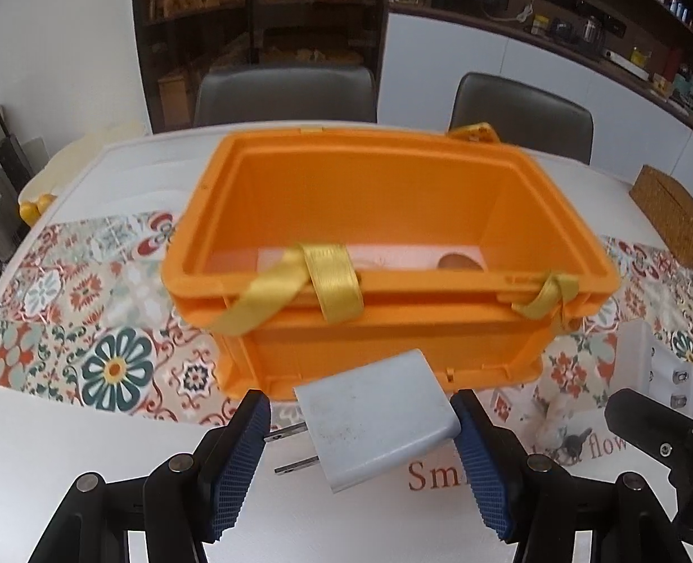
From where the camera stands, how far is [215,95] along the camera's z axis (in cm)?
61.7

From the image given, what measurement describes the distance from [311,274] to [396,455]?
9.4cm

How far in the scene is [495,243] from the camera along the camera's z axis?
0.353 meters

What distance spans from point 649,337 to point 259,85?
0.742 meters

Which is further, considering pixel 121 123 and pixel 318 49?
pixel 121 123

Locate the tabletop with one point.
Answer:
(17,469)

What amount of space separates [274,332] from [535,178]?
263 millimetres

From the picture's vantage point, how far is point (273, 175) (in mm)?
307

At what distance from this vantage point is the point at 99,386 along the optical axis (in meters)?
0.262

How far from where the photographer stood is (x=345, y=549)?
0.637 feet

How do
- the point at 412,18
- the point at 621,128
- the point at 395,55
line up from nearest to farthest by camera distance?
1. the point at 412,18
2. the point at 395,55
3. the point at 621,128

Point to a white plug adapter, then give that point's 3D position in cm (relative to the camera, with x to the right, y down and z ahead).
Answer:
(375, 421), at (0.9, 4.3, 10.0)

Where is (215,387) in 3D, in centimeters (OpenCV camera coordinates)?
(-11.5, 9.1, 27.7)

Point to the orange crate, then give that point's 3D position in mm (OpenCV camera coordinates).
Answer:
(386, 342), at (28, 42, 236)

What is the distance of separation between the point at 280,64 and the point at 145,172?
0.356m

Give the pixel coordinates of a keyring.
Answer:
(566, 432)

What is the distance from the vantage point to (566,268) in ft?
0.768

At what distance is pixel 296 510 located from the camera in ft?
0.699

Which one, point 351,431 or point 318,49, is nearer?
point 351,431

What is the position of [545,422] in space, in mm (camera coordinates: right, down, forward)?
(174, 120, 246)

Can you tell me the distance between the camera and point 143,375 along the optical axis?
277mm
